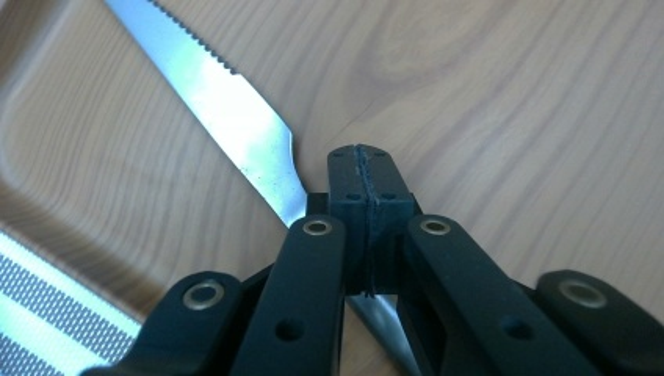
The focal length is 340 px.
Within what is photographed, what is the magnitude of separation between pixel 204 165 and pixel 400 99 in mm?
69

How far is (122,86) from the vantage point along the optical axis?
0.118 meters

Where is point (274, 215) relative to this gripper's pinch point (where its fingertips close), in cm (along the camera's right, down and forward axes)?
(-2.9, 0.7, 0.0)

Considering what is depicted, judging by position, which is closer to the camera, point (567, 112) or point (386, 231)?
point (386, 231)

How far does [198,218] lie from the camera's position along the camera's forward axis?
113mm

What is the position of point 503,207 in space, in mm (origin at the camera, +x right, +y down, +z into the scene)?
(55, 6, 109)

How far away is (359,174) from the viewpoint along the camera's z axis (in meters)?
0.088

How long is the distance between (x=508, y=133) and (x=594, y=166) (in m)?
0.029

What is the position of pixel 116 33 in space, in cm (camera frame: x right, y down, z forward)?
(-7.6, -5.5, 11.9)

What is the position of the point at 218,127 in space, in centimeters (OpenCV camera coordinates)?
(-3.8, -2.0, 11.4)

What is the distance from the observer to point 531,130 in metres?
0.110

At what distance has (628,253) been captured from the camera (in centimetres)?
10.6

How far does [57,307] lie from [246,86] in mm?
100

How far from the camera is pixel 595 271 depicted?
0.348 ft

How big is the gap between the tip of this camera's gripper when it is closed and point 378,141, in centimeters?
1.8

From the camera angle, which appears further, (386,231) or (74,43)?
(74,43)

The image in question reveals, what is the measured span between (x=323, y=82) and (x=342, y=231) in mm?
62

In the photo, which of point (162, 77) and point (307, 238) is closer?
point (307, 238)

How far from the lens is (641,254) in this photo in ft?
0.347

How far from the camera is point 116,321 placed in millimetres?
115

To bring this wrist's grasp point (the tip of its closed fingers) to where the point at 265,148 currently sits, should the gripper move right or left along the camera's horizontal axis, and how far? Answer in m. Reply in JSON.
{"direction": "left", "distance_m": 0.032}

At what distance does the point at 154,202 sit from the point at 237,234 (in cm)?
3.0

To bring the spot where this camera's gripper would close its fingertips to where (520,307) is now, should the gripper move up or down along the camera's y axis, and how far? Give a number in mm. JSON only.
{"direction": "down", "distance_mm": 17}

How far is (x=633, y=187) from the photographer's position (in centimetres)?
10.7

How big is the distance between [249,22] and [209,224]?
0.071 meters
